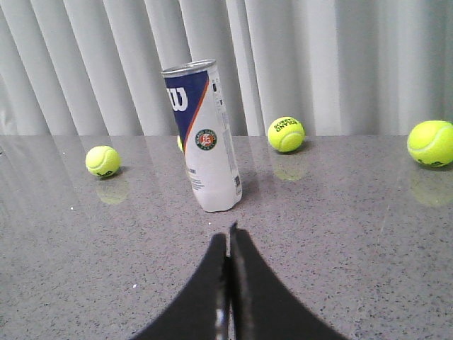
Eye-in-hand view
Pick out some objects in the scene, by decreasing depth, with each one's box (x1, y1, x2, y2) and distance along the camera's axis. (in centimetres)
yellow tennis ball: [86, 146, 121, 178]; 70.8 cm
yellow tennis ball: [268, 117, 305, 152]; 63.2 cm
yellow tennis ball: [407, 120, 453, 167]; 48.0 cm
white and blue can: [162, 60, 242, 212]; 41.9 cm

